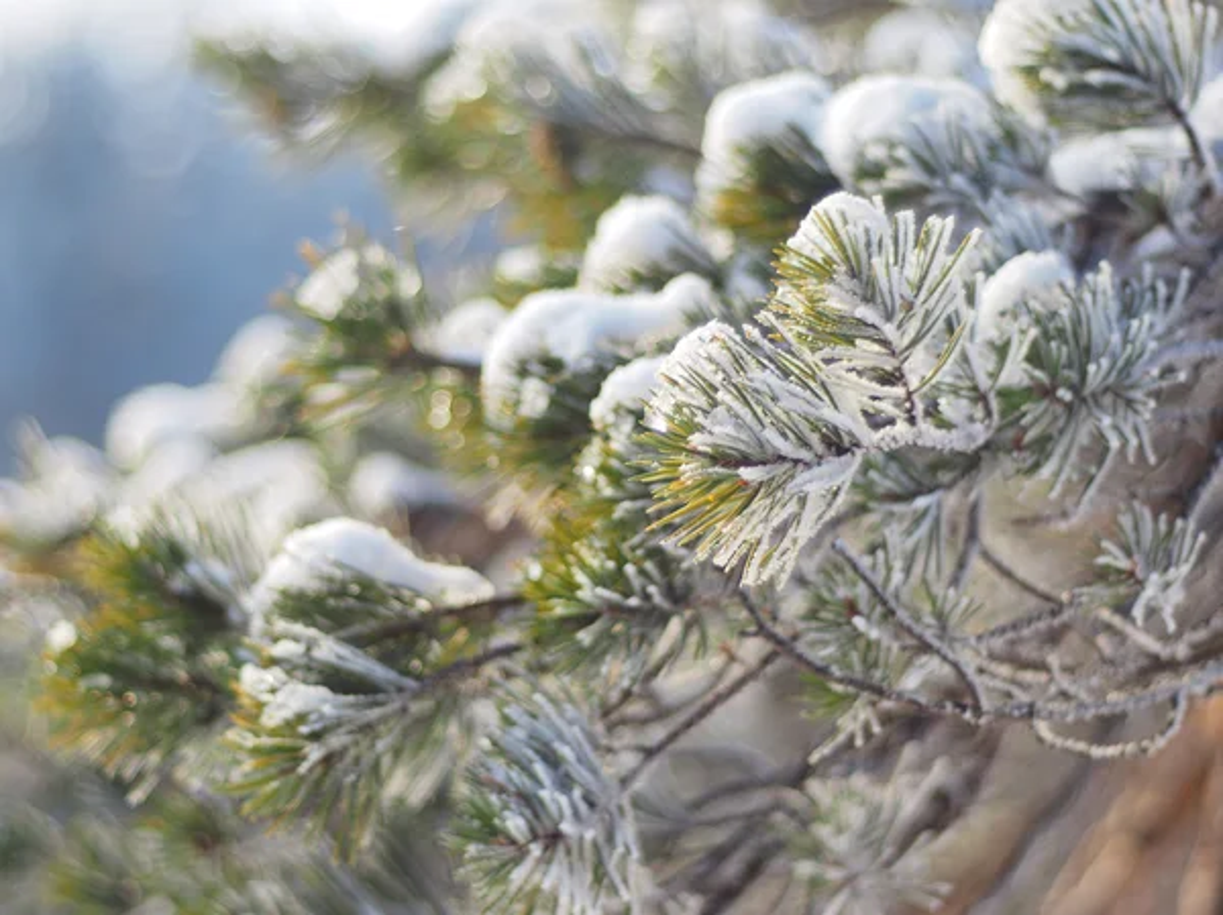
Query: What's the camera depth reading for the snow-covered pine branch at (810, 386)?
Result: 44.8 cm
Query: Give the depth of the thin twig at (912, 624) relative to the camera.
Result: 52.3 cm
Query: Please identify which of point (881, 239) and point (641, 231) is nearest the camera.
Result: point (881, 239)
Query: Need depth of the clump of snow at (365, 561) from the camera.
Result: 59.5 cm
